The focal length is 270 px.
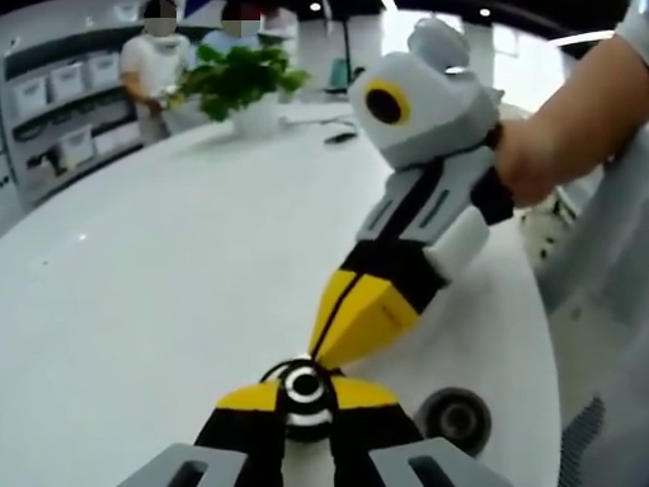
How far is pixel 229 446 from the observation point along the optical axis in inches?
2.21

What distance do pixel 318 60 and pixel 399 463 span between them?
17.816 ft

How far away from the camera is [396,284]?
0.358ft

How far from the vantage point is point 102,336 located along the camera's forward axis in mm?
153

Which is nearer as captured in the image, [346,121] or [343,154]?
[343,154]

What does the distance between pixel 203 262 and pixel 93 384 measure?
15.0 cm

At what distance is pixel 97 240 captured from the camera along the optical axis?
0.282 metres

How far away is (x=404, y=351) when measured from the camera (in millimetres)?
153

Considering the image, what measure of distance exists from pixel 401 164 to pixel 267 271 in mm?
135

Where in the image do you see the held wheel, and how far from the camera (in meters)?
(304, 388), 0.117 meters

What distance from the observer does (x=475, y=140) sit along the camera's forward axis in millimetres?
121

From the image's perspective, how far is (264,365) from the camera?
0.481 feet

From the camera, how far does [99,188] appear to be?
510mm

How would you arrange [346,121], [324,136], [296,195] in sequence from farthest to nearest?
1. [346,121]
2. [324,136]
3. [296,195]

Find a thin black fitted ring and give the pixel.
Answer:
(296, 364)

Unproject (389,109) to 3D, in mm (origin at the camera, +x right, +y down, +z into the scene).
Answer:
(38, -76, 138)

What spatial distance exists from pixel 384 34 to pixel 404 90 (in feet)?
17.722

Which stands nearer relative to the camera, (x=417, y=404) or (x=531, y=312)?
(x=417, y=404)

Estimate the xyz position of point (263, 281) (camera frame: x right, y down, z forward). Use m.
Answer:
(-0.049, 0.030, 0.211)
